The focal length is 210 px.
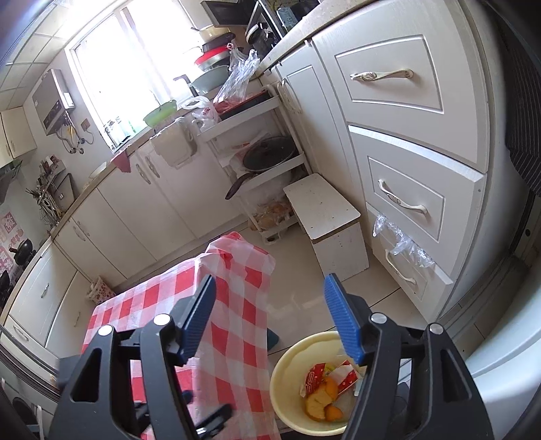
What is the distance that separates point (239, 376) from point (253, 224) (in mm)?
828

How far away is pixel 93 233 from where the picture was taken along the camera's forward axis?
3.478ft

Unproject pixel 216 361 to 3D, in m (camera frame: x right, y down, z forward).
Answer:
(-0.090, 0.222, 0.284)

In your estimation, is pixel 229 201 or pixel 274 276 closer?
pixel 274 276

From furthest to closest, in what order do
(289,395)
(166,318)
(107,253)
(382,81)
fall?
(107,253)
(289,395)
(382,81)
(166,318)

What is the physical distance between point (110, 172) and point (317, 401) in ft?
4.579

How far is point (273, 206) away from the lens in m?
1.020

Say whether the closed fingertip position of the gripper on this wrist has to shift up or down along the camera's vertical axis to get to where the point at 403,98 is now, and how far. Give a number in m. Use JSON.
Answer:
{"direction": "up", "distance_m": 0.222}

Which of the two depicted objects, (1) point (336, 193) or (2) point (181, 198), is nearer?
(1) point (336, 193)

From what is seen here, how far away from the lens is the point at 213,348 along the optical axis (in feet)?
0.975

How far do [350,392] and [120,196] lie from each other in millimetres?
1405

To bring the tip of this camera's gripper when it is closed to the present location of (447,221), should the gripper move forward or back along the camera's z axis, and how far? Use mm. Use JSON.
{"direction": "forward", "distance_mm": 112}

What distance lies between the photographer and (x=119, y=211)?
104.5 cm

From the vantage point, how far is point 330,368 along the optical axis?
42.1 centimetres

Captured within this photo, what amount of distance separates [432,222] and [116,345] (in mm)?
414

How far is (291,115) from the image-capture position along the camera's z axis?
2.514 feet

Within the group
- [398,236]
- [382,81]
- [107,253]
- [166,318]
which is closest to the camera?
[166,318]

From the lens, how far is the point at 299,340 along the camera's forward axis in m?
0.622

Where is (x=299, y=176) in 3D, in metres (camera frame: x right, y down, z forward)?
(0.140, -0.246, 0.982)

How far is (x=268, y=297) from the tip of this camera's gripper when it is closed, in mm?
728

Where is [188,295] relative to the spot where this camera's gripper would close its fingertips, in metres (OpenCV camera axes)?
(-0.159, 0.094, 0.233)

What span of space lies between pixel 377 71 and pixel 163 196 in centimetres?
115.8

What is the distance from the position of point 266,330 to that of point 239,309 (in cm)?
11.3

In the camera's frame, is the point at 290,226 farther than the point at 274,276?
Yes

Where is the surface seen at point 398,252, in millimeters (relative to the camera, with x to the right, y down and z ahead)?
(292, 57, 408)

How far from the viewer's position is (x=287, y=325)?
68.4cm

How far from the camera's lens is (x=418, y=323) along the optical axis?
46.8 centimetres
